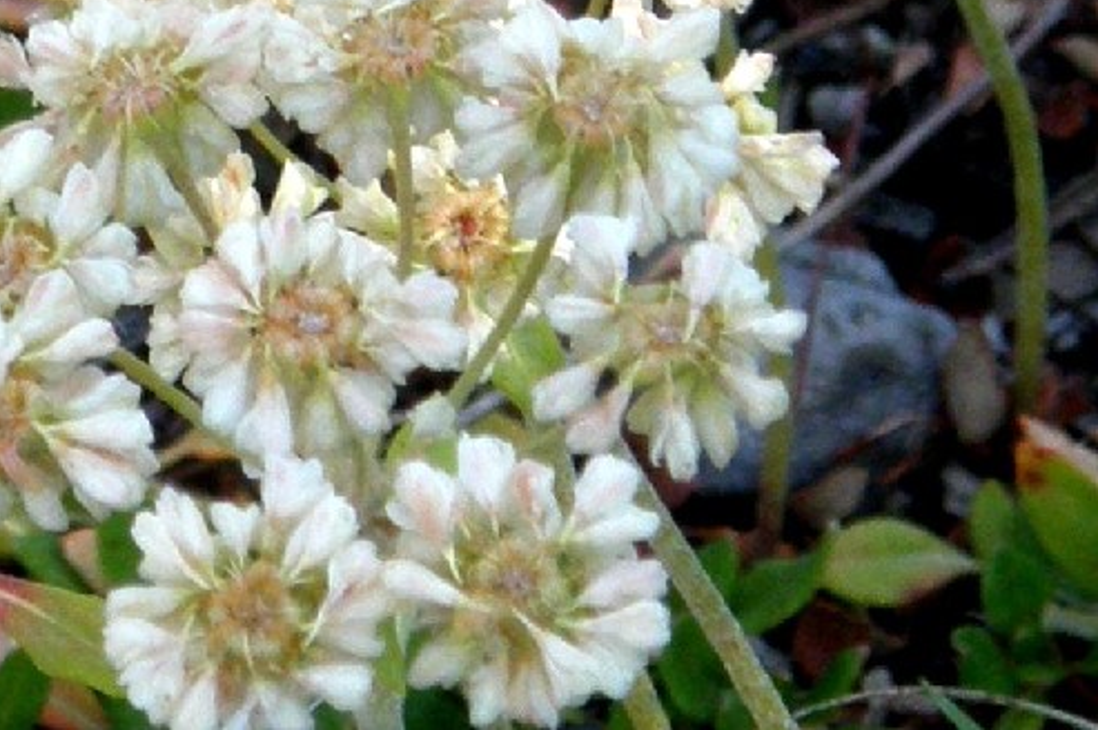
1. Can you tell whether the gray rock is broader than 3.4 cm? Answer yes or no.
No.
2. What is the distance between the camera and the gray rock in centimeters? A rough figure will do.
44
